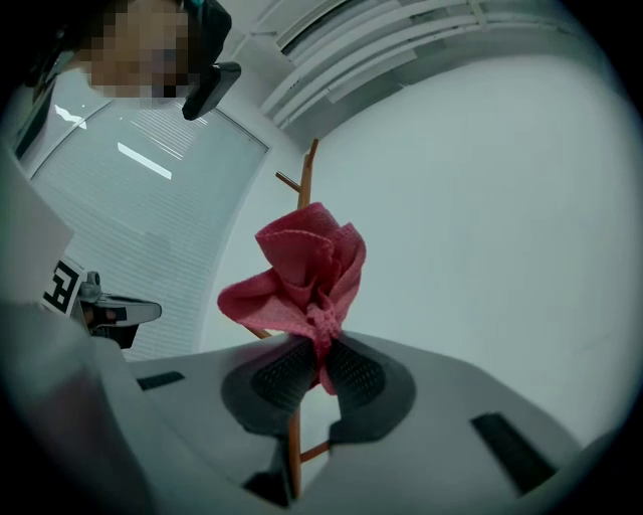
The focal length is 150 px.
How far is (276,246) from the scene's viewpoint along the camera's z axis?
3.97 inches

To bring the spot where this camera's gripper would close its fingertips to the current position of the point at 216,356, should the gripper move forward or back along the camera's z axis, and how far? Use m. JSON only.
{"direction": "back", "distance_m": 0.049}

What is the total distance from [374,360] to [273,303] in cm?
7.5

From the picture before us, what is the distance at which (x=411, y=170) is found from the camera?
0.440 metres

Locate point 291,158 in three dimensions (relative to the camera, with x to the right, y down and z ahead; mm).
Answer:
(-260, -835, 1159)

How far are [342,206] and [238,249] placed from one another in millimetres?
537

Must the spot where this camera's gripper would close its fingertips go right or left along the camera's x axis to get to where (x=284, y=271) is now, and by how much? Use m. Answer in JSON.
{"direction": "left", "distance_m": 0.019}

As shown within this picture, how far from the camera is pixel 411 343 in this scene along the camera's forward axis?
0.291 m

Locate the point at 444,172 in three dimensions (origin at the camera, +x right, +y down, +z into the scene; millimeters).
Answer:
(374, -255, 355)

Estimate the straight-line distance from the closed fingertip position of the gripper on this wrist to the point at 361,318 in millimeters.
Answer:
338

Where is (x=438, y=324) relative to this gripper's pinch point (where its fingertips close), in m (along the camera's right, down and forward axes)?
(0.261, 0.097, 0.161)

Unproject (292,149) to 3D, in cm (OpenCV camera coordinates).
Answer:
(-26.4, -95.8, 119.1)

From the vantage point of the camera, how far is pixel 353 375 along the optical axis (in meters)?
0.073

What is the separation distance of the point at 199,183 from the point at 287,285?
87.1 cm

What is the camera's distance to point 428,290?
0.308 meters

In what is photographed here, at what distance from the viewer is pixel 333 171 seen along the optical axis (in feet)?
2.553

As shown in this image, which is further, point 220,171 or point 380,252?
point 220,171

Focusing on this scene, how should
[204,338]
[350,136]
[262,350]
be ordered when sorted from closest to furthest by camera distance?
[262,350], [204,338], [350,136]

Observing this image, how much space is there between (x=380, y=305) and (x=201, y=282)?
0.703m

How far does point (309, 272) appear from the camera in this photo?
106mm

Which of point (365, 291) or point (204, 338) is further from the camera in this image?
point (204, 338)

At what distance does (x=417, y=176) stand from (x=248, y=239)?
2.609ft

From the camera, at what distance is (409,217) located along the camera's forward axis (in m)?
0.400

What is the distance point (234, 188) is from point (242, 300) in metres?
0.889

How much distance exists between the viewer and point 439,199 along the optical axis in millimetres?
349

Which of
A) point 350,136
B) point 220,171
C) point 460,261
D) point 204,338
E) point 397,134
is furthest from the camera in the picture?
point 350,136

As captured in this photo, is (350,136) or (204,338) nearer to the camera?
(204,338)
